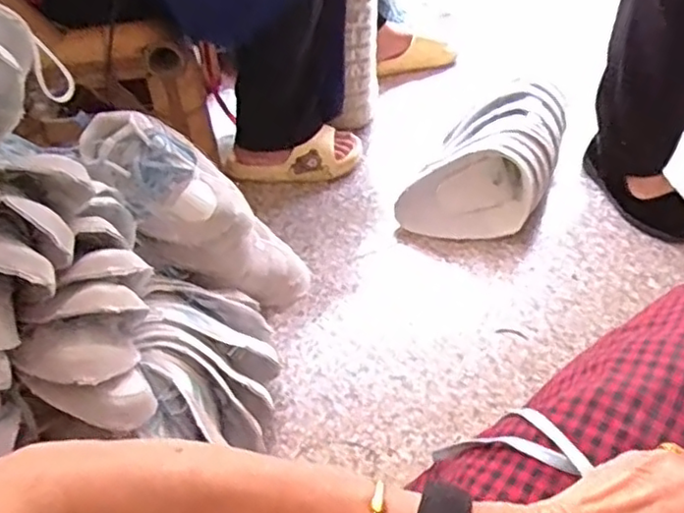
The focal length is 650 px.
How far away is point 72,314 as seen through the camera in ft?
2.25

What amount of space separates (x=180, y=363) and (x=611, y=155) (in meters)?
0.74

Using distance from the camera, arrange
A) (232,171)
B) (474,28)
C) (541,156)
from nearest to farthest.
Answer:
(541,156) < (232,171) < (474,28)

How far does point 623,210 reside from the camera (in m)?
1.06

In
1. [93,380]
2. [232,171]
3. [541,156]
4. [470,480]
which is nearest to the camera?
[470,480]

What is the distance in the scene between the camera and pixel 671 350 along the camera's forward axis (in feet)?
1.30

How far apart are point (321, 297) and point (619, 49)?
0.59 m

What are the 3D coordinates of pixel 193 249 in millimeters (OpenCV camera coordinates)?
(-205, -10, 896)

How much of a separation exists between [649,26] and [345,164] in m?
0.53

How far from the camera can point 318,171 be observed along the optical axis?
1.17 meters

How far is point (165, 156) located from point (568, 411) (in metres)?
0.63

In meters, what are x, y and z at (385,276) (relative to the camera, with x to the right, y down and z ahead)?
(0.069, 0.032, 1.025)

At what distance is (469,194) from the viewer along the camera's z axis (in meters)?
1.07

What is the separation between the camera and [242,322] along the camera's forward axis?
87.9 cm

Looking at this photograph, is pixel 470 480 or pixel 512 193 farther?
pixel 512 193

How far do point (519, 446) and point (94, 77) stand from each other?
854 mm

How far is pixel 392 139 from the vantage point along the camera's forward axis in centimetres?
136.4

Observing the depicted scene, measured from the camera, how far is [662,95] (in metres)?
0.96

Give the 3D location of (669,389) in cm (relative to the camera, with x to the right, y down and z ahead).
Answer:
(18.9, 7.7, 37.5)

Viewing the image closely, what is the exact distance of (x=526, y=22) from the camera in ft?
5.22

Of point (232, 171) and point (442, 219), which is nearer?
point (442, 219)

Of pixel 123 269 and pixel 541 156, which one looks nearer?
pixel 123 269

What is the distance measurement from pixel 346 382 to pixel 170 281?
0.28 metres
